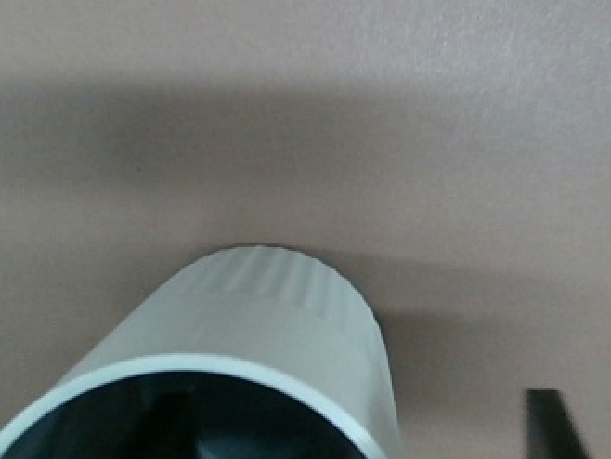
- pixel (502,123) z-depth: 203 millimeters.
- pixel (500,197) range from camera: 207 millimeters.
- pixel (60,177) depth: 217 millimeters.
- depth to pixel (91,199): 218 millimeters.
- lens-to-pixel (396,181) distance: 209 millimeters.
